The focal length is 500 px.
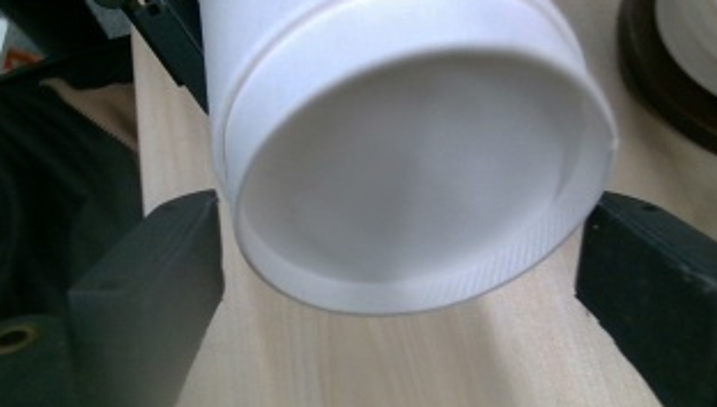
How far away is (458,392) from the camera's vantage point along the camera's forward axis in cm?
16.5

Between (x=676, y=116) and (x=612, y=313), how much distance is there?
0.384ft

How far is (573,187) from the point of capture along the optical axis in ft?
0.29

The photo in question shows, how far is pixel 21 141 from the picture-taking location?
27.1 cm

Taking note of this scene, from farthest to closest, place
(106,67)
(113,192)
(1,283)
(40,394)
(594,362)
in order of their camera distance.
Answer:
1. (106,67)
2. (113,192)
3. (1,283)
4. (594,362)
5. (40,394)

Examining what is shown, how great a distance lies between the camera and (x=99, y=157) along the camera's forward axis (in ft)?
0.93

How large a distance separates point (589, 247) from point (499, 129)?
30 millimetres

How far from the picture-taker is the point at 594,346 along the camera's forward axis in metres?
0.16

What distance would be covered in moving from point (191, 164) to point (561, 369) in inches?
6.05

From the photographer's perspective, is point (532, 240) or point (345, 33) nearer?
point (345, 33)

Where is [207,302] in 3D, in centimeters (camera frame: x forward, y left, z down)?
(8.7, 2.6, 1.7)

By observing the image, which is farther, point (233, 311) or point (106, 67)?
point (106, 67)

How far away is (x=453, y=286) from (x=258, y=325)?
101 millimetres

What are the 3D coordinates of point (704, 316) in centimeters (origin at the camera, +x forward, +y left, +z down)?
(6.6, -4.6, 1.5)

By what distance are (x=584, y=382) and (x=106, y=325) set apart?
149mm

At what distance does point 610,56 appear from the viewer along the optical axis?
188 mm

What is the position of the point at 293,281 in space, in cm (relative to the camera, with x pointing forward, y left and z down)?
(9.2, 1.2, 1.4)

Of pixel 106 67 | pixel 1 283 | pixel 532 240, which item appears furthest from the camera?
pixel 106 67

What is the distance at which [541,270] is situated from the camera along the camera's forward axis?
171mm

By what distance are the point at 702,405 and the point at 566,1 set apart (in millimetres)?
171

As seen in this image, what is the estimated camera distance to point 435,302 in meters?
0.10

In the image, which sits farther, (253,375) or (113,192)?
(113,192)

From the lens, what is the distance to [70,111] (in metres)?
0.30
